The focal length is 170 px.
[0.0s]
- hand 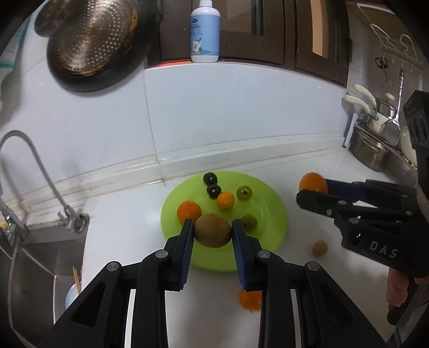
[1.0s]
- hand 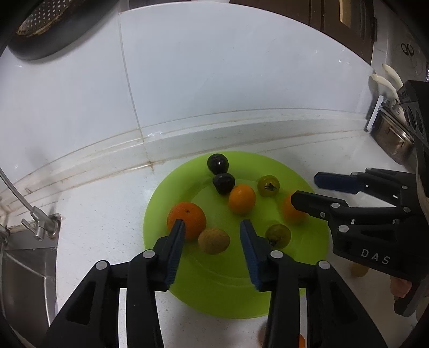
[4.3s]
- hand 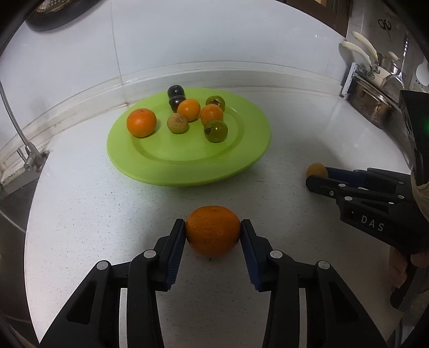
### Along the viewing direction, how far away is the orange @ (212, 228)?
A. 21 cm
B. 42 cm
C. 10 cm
C

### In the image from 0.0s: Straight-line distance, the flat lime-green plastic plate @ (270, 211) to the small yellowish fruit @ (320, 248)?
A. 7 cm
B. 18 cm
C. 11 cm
C

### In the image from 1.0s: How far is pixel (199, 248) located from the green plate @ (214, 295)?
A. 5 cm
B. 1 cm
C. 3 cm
A

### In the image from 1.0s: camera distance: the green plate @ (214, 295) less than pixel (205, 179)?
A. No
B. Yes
B

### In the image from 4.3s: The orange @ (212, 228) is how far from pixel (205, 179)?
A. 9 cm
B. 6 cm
B

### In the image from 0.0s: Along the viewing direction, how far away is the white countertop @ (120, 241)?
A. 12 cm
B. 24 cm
B

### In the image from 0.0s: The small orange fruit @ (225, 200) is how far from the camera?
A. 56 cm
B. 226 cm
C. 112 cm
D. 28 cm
D

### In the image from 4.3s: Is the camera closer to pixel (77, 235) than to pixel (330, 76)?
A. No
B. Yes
B

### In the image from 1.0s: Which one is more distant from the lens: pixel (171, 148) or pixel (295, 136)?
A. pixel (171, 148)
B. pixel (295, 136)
B

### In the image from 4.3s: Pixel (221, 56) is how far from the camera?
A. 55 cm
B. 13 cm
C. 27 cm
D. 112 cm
C

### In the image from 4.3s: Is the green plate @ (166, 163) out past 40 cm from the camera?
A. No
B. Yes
A

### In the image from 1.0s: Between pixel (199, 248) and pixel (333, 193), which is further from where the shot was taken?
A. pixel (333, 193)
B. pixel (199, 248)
A

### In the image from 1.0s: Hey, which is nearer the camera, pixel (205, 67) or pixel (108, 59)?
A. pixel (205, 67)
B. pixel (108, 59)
B

